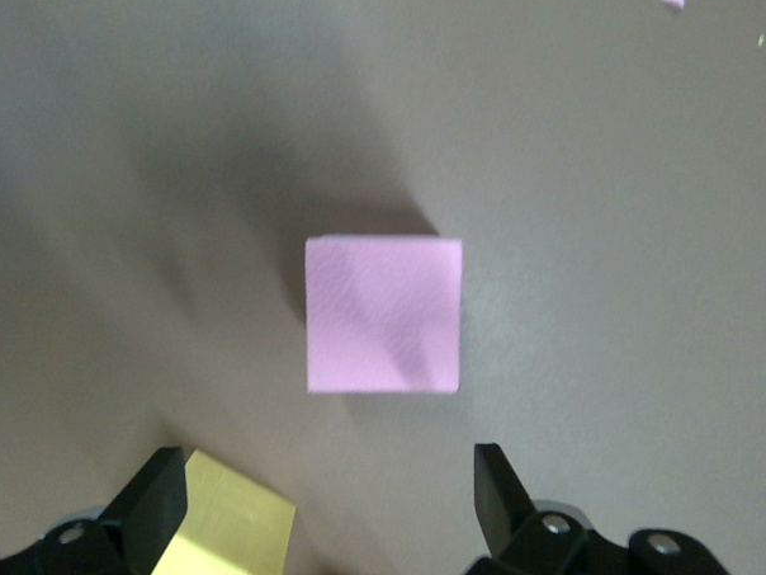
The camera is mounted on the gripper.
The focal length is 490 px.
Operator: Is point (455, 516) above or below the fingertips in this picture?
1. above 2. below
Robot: 2
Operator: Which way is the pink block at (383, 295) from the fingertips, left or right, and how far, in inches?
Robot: 0.7 inches right.
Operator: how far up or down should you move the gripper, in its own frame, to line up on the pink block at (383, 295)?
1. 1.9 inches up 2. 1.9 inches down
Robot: 1
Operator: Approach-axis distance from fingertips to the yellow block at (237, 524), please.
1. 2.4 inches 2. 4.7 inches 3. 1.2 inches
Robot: 1
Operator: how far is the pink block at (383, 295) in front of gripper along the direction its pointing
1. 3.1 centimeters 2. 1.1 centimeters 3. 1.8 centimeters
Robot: 1
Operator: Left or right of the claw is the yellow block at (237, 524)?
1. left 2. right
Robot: 1
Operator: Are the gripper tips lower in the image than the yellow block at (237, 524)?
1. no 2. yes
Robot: 1
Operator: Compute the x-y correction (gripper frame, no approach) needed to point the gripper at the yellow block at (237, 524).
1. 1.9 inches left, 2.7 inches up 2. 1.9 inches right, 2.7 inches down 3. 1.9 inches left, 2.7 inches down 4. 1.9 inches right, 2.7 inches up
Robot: 3
